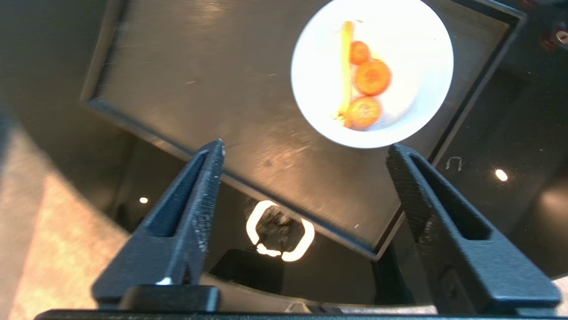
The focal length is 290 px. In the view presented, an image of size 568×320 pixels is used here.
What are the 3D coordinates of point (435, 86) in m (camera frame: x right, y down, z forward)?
(0.120, -0.061, 0.226)

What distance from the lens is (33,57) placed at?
1.135 ft

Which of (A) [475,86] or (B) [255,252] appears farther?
(B) [255,252]

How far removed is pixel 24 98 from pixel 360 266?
455 millimetres

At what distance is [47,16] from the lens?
33.5 centimetres

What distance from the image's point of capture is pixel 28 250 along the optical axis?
98.8cm

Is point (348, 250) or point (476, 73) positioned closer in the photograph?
point (476, 73)

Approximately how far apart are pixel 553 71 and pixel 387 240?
20.7 cm

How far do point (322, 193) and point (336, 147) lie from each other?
0.049 m

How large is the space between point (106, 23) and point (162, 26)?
7.2cm

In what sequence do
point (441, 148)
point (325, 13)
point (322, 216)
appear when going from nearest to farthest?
point (325, 13), point (441, 148), point (322, 216)

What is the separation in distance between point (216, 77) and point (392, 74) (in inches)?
6.95

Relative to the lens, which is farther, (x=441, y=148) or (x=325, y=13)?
(x=441, y=148)

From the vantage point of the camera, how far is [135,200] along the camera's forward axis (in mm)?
343

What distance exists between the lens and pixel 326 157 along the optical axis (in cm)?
28.8

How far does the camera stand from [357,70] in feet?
0.865

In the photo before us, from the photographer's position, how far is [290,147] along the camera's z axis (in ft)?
0.966

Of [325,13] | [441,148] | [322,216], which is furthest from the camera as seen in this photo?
[322,216]

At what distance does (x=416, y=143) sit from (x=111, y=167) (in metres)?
0.344

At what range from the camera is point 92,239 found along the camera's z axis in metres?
0.922

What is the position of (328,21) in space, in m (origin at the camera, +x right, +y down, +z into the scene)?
(0.036, -0.120, 0.241)

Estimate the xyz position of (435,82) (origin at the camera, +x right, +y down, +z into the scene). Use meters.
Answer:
(0.120, -0.065, 0.228)

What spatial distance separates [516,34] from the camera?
9.64 inches
